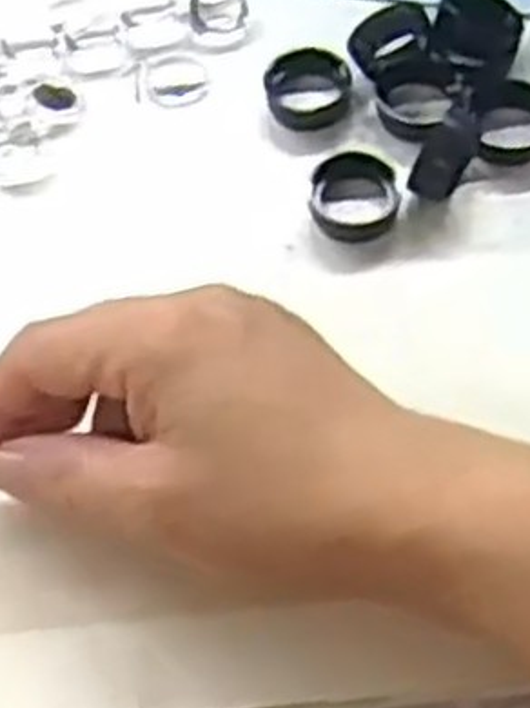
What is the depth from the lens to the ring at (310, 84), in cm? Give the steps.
Opposite edges: (263, 88), (352, 88)
Physical size across the view ≈ 3.0 cm
Size in pixels = 352 - 263 = 89 px
Focal length ≈ 1330 px
Distance = focal length * physical size / size in pixels = 1330 * 3.0 / 89 = 44.8 cm
